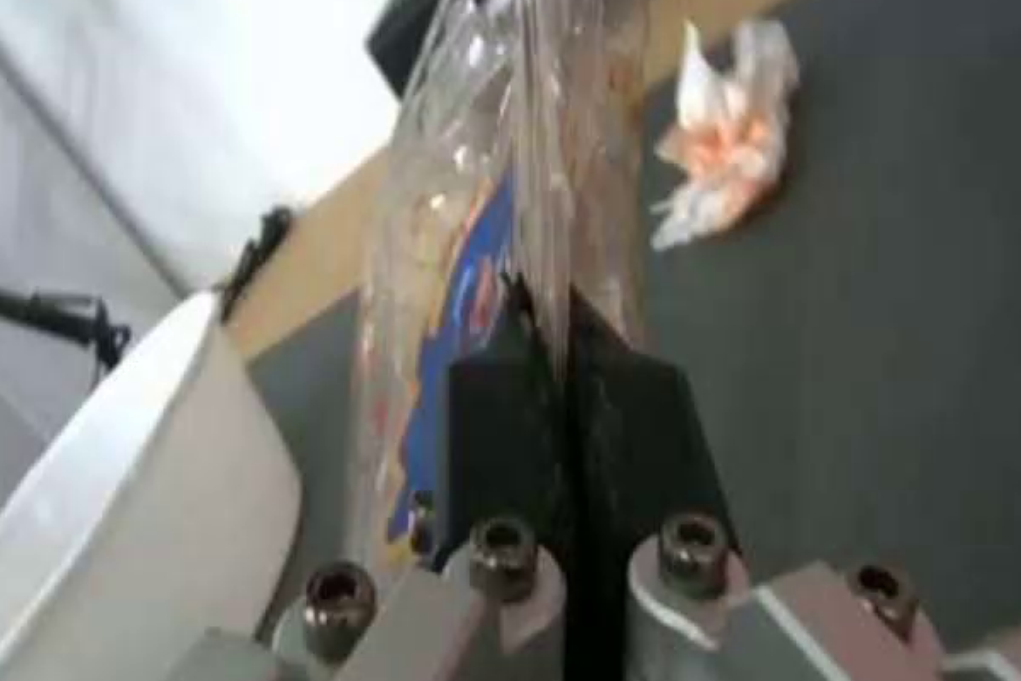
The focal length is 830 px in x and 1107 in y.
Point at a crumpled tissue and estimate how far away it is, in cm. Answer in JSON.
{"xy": [725, 138], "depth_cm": 33.4}
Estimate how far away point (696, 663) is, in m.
0.09
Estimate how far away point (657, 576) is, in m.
0.09
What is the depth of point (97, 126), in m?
0.98
